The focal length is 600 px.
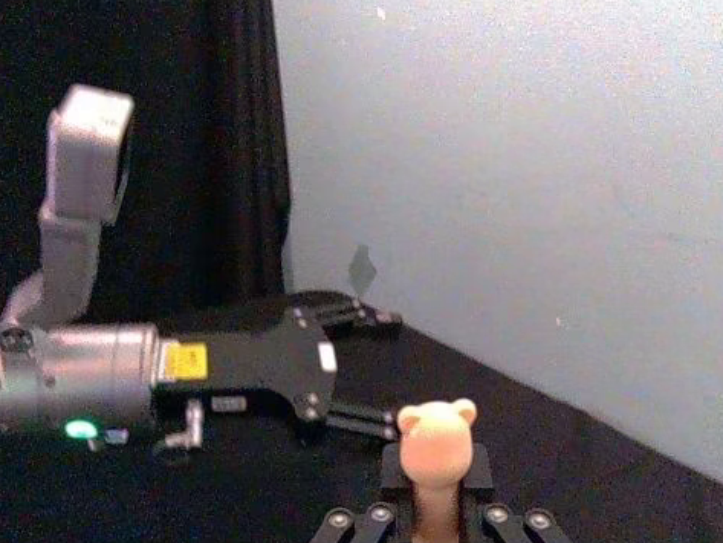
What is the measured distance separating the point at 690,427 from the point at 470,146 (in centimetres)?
33.5

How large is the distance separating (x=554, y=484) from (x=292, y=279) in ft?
2.120

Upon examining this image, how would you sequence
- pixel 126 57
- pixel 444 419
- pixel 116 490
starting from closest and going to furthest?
1. pixel 444 419
2. pixel 116 490
3. pixel 126 57

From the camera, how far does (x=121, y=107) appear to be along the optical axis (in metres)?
0.247

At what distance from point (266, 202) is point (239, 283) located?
0.137 m

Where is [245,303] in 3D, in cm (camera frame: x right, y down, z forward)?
(-15.8, 4.4, 84.1)

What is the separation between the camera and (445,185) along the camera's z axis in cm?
66.0

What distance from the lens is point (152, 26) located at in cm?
87.7

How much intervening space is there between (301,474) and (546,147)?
1.155 feet

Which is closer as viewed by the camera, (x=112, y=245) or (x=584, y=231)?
(x=584, y=231)

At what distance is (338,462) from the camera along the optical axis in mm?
489

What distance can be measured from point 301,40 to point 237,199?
255 millimetres

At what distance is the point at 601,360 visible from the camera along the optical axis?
523mm

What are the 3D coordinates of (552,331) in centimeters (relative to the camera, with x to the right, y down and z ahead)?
(18.3, 5.7, 56.6)

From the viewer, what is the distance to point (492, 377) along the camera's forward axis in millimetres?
613

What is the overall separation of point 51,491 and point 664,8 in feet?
1.901

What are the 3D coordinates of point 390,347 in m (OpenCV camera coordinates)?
(0.034, 0.088, 0.694)

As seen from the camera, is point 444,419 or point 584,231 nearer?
point 444,419

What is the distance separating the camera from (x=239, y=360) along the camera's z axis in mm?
341

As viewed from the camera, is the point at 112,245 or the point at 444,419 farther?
the point at 112,245

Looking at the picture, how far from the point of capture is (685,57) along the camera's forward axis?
41.8 cm

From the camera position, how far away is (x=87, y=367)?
312 mm

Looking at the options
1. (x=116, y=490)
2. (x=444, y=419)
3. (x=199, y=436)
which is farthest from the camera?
(x=116, y=490)
